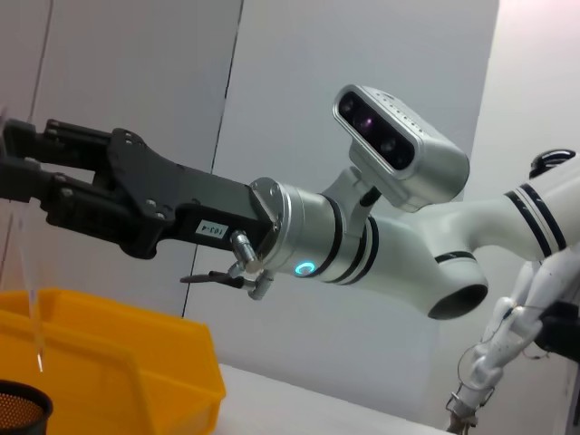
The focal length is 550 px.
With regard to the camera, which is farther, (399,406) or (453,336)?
(453,336)

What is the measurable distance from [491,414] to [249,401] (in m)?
2.001

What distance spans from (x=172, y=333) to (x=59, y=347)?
130 mm

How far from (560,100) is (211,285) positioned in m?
1.985

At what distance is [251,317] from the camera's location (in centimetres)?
88.7

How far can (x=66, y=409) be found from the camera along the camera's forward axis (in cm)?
45.2

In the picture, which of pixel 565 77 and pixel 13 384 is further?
pixel 565 77

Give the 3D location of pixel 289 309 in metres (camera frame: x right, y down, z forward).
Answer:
(0.008, 0.141, 0.871)

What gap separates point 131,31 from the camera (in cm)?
66.2

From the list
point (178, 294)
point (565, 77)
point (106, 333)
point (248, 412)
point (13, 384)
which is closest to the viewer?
point (13, 384)

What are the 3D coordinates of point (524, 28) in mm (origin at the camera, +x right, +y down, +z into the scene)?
(1017, -813, 2364)

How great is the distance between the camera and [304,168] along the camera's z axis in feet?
2.882

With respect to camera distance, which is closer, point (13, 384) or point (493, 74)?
point (13, 384)

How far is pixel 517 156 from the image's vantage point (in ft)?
7.730

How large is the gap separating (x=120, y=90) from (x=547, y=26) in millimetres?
2225

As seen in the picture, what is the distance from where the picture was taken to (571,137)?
2.307m

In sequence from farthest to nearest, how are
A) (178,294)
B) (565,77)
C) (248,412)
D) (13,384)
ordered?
(565,77)
(178,294)
(248,412)
(13,384)

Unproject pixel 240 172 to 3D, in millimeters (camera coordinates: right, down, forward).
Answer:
(-72, -78, 908)

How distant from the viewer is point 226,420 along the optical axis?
2.115 ft

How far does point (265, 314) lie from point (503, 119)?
186.4 cm

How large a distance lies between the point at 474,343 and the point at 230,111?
1.873 metres

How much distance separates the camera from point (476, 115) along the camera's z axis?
2.671 feet

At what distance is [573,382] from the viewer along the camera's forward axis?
1.870 m
